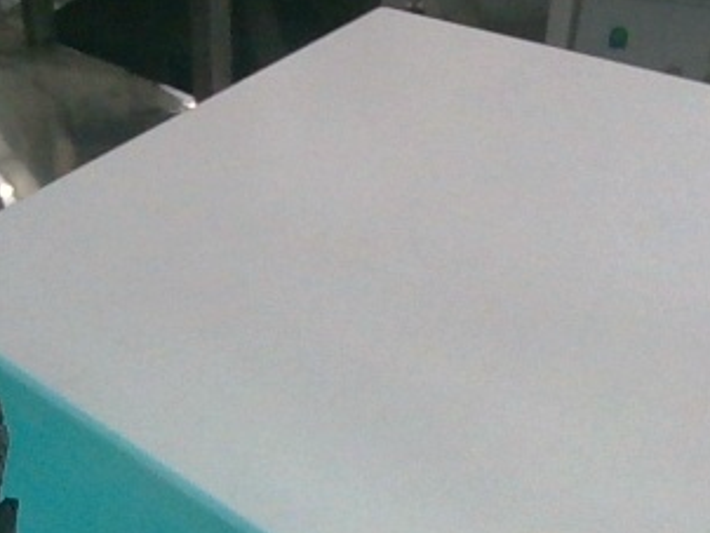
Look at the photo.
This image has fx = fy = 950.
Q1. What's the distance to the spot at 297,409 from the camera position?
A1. I'd say 46.5 cm.

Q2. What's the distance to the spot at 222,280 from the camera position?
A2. I'd say 54.7 cm.

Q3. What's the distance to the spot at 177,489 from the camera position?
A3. I'd say 28.4 cm.

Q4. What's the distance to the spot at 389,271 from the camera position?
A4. I'd say 56.3 cm.

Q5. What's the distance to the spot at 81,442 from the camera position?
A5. I'd say 30.9 cm.

